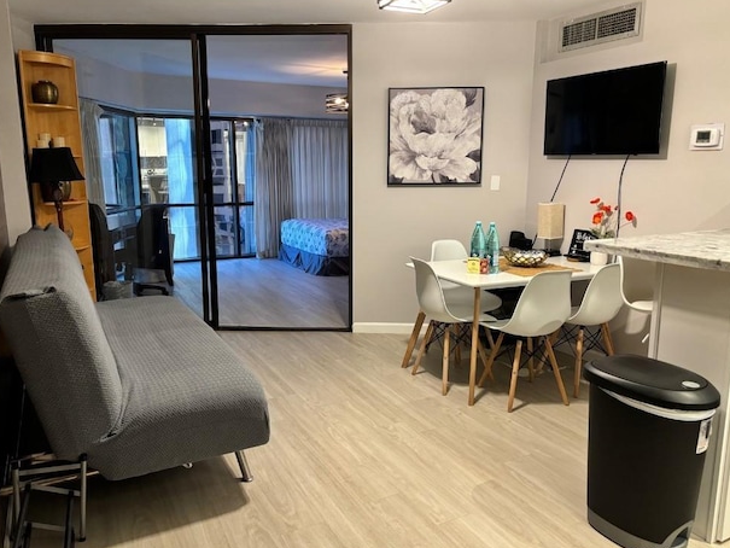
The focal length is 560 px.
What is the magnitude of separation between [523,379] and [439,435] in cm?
100

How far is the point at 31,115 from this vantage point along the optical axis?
3929 millimetres

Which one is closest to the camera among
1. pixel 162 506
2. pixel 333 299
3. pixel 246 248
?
pixel 162 506

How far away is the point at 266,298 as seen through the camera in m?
5.80

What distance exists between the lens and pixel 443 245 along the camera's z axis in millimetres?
4075

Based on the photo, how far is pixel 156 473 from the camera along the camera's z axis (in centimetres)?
251

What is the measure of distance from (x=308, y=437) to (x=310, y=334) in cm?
179

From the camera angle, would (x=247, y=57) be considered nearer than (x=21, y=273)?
No

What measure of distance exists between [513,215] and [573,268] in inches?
40.2

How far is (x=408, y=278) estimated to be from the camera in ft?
15.0

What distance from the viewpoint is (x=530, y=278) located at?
313cm

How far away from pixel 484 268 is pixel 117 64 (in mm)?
3481

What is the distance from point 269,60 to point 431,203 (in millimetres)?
2904

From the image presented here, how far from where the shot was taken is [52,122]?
4108 millimetres

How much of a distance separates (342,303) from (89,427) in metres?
3.77

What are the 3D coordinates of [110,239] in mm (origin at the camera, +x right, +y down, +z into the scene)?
(-2151, -290, 4718)

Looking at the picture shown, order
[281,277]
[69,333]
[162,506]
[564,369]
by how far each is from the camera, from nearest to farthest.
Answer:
1. [69,333]
2. [162,506]
3. [564,369]
4. [281,277]

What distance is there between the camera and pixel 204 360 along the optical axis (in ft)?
8.07

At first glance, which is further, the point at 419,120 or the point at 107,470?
the point at 419,120

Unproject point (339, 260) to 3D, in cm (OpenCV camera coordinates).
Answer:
(-31, -17, 684)

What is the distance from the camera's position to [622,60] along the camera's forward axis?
3.59m

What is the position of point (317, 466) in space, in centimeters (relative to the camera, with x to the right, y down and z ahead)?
(-22, 90, 260)

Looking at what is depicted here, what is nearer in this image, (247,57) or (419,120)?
(419,120)
